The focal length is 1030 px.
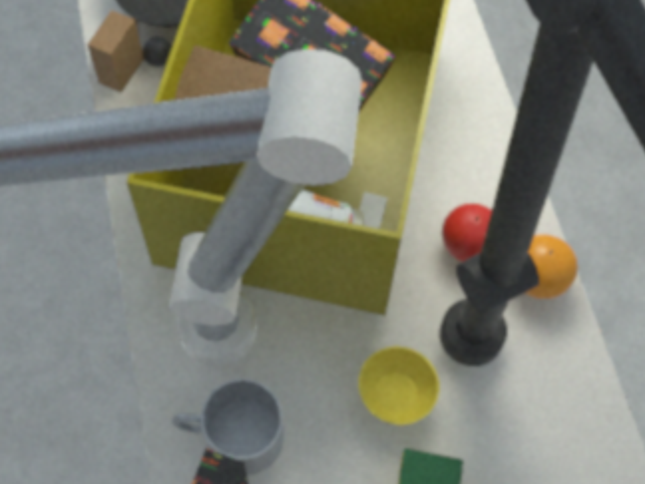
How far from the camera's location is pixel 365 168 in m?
1.357

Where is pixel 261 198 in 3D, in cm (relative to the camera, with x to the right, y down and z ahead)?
(-5.2, -3.7, 87.2)

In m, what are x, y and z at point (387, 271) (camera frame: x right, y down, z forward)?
(0.071, 0.033, 1.156)

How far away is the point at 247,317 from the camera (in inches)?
48.43

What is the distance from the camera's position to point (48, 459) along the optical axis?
1848 millimetres

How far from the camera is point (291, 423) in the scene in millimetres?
1213

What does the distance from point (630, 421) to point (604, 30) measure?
0.664 meters

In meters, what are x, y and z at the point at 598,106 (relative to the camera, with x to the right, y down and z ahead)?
(0.572, -0.283, 2.192)

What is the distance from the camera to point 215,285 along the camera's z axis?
105.8 cm

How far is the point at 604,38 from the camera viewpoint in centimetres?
68.3

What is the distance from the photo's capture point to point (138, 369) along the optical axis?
1.236 m

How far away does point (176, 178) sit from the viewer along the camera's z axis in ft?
4.272

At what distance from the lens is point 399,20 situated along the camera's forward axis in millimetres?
1385
